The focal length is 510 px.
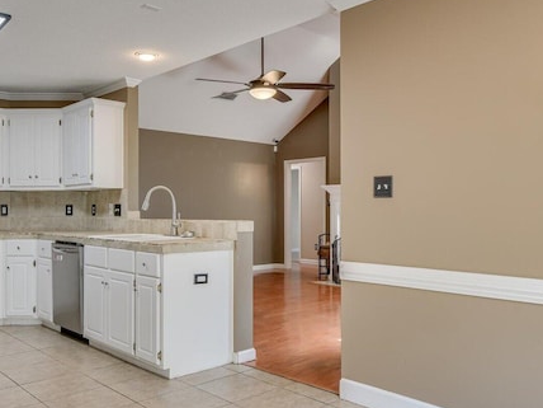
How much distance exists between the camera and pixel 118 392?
129 inches

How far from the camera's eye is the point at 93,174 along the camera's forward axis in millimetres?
4965

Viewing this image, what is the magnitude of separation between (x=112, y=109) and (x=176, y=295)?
93.8 inches

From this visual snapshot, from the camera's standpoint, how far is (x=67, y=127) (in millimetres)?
5343

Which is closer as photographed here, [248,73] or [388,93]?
[388,93]

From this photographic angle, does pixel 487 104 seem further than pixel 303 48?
No

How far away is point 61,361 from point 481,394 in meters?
2.98

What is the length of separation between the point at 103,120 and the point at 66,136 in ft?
2.06

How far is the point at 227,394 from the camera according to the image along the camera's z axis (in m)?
3.21

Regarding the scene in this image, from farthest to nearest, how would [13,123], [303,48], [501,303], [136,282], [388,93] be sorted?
[303,48], [13,123], [136,282], [388,93], [501,303]

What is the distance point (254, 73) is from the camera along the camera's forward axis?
7330 millimetres

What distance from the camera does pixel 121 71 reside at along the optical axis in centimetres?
479

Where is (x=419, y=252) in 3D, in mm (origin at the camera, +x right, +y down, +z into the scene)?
(793, 258, 2746)

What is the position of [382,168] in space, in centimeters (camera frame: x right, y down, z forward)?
(63, -20, 291)

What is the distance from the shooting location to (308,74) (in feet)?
26.1

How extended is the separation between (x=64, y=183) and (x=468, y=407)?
4433 mm

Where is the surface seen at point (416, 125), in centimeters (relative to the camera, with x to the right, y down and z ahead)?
(79, -43, 276)

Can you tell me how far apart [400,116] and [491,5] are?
697mm

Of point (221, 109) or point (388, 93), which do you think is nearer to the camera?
point (388, 93)

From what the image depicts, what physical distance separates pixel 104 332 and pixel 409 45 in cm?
306

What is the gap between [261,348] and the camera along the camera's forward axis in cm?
423

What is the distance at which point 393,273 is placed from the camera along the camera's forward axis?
2849mm

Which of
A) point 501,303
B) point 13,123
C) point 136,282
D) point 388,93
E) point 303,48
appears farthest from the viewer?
point 303,48
